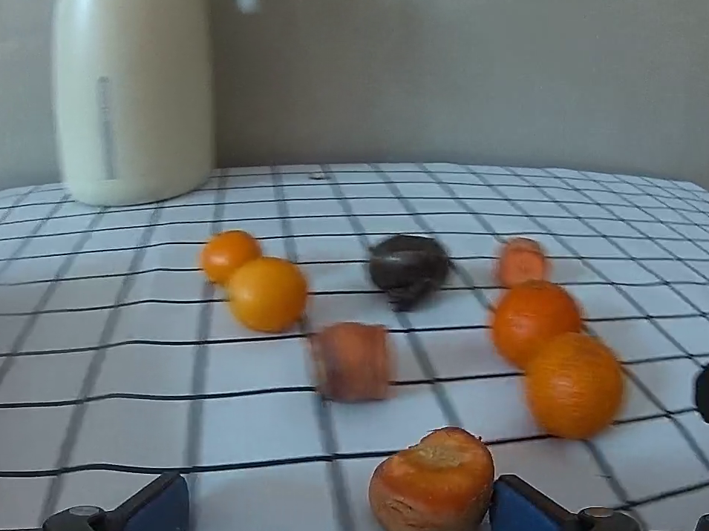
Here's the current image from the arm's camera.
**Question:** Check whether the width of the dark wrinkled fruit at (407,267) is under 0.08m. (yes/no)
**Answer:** yes

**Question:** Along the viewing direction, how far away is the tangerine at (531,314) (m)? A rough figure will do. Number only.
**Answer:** 0.22

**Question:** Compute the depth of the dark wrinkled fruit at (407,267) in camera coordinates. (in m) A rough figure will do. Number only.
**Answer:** 0.26

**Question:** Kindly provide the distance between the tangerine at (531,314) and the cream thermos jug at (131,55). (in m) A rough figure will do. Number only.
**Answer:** 0.33

